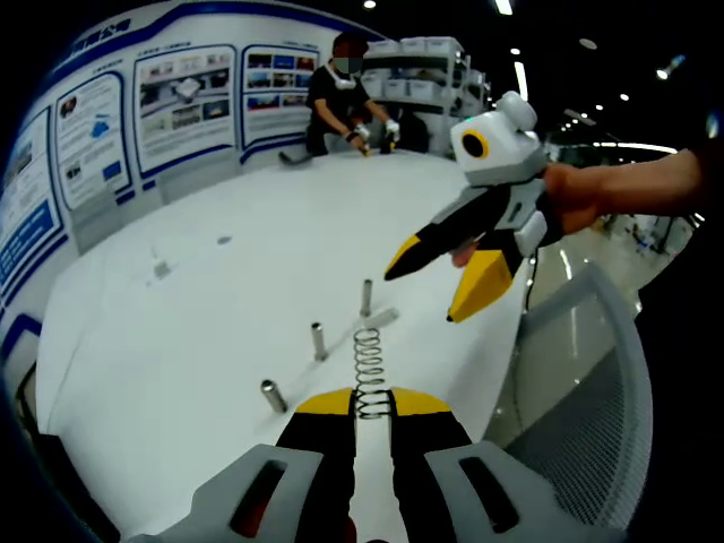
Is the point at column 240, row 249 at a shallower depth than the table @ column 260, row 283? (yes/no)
no
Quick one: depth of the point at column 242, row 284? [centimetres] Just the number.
37.4
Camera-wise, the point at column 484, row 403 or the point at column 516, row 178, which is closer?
point at column 516, row 178
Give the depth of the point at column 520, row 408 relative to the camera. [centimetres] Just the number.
24.0
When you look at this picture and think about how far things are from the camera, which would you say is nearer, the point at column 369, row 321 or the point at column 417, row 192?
point at column 369, row 321
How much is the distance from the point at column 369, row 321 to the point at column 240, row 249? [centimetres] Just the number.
32.6
